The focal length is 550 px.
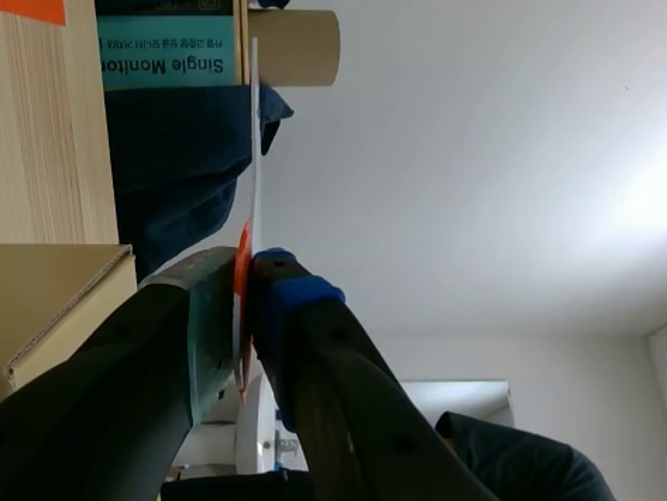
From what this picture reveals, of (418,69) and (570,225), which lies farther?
(570,225)

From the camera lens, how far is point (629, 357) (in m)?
2.50

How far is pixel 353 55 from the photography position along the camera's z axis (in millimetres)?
1124

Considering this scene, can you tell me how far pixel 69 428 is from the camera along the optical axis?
0.06 meters

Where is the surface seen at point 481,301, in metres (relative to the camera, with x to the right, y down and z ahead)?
(0.577, 0.199, 2.202)

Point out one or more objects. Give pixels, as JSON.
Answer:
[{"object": "paddle", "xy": [254, 130]}]

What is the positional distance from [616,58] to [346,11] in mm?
551

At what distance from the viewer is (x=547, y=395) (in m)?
2.48

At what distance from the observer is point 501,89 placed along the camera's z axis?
3.953 ft

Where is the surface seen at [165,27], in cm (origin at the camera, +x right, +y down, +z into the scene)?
(-15.9, -21.2, 51.4)

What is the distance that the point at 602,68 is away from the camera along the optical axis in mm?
1146

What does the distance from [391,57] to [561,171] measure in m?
0.60

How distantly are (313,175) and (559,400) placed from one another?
166.3 cm

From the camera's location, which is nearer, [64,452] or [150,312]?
[64,452]

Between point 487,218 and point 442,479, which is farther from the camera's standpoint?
point 487,218

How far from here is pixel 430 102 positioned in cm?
124.2

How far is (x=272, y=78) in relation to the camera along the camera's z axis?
1.912ft

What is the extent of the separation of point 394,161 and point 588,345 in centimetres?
162.5
